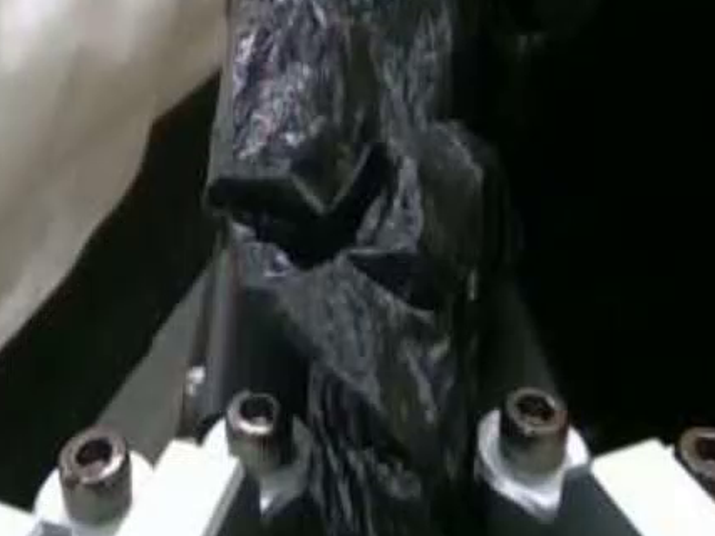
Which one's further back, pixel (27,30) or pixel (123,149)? pixel (123,149)
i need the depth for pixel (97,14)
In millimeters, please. 402 millimeters
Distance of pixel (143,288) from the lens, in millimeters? 533 millimeters
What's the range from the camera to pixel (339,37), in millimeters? 114 millimeters
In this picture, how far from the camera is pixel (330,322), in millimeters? 101 millimeters
